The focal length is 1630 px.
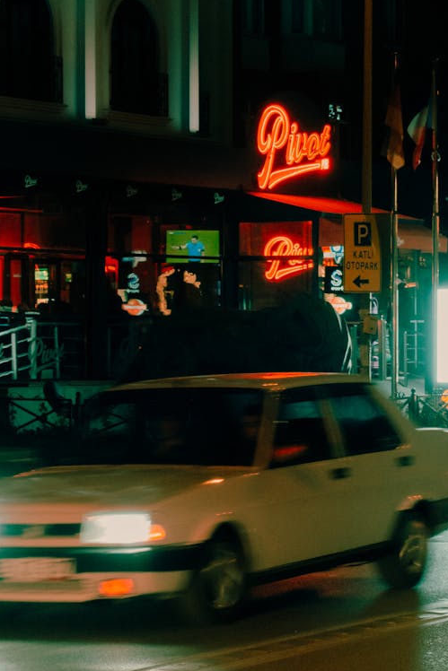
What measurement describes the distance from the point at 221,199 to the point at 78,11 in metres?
4.40

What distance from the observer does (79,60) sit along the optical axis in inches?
1190

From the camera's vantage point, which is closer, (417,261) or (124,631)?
(124,631)

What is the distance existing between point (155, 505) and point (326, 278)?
23.2 m

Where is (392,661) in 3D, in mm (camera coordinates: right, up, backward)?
(928, -1794, -8930)

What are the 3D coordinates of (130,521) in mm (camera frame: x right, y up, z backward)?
(-548, -1093, -9545)

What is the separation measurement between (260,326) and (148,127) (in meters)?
8.99

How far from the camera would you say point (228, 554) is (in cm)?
998

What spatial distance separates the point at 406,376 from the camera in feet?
112

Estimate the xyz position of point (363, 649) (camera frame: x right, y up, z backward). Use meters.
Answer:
(0.80, -1.80, -9.34)

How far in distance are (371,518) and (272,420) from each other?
1.13 m

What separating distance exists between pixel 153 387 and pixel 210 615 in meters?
1.87

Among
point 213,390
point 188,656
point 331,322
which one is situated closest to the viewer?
point 188,656

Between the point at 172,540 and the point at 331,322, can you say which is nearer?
the point at 172,540

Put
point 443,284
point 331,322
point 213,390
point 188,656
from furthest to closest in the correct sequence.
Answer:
1. point 443,284
2. point 331,322
3. point 213,390
4. point 188,656

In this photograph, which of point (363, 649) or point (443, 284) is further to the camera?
point (443, 284)

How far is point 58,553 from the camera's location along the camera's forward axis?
31.4 feet

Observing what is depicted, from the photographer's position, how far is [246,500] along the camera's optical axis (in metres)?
10.1

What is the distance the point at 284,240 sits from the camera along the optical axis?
33.3 metres

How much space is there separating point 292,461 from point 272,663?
2.00 m

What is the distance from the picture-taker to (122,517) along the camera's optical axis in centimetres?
956

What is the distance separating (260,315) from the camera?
941 inches

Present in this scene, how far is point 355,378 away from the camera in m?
11.7
